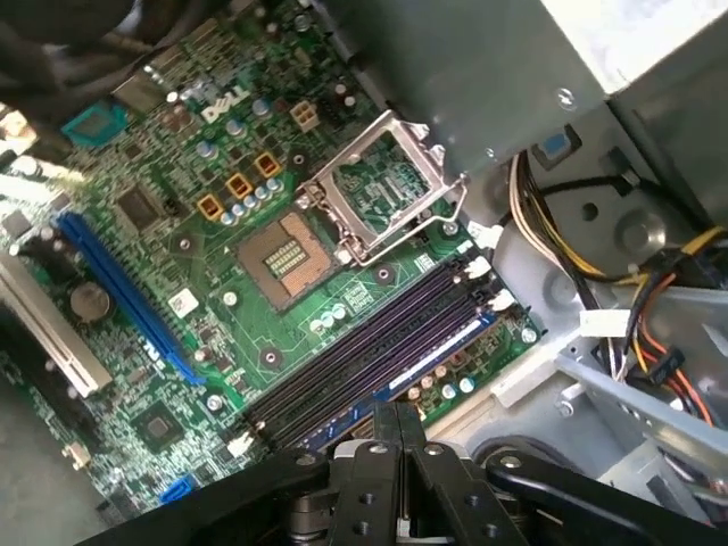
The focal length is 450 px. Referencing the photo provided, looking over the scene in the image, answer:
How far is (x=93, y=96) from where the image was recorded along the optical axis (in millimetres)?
181

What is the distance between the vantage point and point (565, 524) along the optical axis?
0.306 feet

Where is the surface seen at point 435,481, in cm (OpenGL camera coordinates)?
(1.5, -4.4, -9.7)

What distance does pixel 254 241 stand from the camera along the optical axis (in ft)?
0.771

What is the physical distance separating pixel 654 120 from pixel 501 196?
8.5 centimetres

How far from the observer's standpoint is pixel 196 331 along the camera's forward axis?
24.0 cm

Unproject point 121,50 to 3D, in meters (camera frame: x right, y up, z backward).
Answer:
(-0.094, 0.088, -0.171)

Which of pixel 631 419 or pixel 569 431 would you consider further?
pixel 569 431

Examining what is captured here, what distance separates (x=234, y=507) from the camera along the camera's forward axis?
87 millimetres

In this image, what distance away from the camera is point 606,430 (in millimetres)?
260

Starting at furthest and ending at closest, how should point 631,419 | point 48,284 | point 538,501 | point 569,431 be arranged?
point 569,431, point 48,284, point 631,419, point 538,501

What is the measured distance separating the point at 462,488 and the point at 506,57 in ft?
0.359

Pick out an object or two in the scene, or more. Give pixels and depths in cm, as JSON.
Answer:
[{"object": "open CPU socket", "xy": [287, 257], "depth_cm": 23.8}]

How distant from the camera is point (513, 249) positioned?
0.824 feet

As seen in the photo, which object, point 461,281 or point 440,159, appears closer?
point 440,159

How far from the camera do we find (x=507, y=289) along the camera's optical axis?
228 millimetres

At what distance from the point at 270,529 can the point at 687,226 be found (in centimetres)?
26.8

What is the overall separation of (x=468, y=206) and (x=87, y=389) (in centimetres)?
22.1
